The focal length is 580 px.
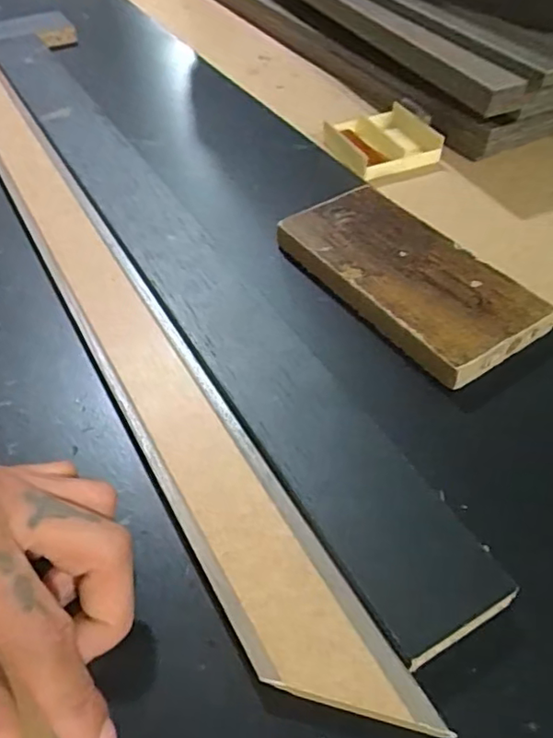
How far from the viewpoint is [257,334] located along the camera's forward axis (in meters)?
0.301

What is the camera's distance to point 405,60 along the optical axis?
44.9 centimetres

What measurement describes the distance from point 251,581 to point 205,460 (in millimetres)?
59

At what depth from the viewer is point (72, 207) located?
0.393 m

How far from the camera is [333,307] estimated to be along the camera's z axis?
0.334 m

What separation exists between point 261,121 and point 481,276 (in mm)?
264

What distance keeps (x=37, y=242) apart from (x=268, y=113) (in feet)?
0.784

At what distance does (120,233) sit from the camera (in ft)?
1.179

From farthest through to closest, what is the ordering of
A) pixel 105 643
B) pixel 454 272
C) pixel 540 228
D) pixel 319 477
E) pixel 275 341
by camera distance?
pixel 540 228
pixel 454 272
pixel 275 341
pixel 319 477
pixel 105 643

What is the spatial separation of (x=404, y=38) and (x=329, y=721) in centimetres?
45.5

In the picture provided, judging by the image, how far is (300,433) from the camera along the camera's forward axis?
0.850 ft

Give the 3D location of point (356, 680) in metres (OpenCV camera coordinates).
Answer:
(0.027, 0.106, 0.197)

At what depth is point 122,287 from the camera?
13.19 inches

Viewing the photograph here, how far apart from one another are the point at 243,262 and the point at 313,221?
0.179ft

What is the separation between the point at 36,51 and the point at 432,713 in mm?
618

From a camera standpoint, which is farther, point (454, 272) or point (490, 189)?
point (490, 189)

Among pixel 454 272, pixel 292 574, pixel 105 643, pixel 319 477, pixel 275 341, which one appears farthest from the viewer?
pixel 454 272

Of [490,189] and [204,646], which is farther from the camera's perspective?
[490,189]

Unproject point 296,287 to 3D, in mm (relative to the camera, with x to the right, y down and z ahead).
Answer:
(12, -48, 343)

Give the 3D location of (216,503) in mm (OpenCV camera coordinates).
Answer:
(-25, 56, 242)

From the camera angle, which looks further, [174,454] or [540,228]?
[540,228]

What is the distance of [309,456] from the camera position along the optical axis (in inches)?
9.88

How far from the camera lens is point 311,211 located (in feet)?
1.218
